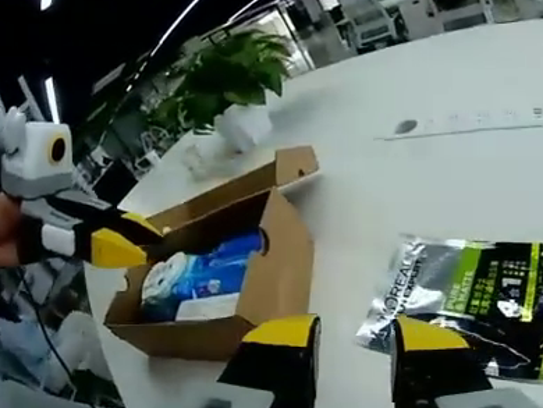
Input: Say the depth of the white power strip at pixel column 479, row 120. (in inches) Just the number.
Output: 12.7
Input: Work out how far the open cardboard shoe box at pixel column 277, row 276 is from the white power strip at pixel column 479, row 120. (in inches) Just the number.
Output: 13.3
Input: Could you estimate how far the potted plant at pixel column 222, row 74 is from the camera? (in inches) Just the number.
Output: 25.7
Input: Farther one, the spot at column 107, row 112 or the open cardboard shoe box at pixel column 277, row 276?
Output: spot at column 107, row 112
Input: If you stretched a string from the potted plant at pixel column 222, row 74 straight to the spot at column 499, row 35, how long would it be? (in inches) Just the number.
Output: 28.4
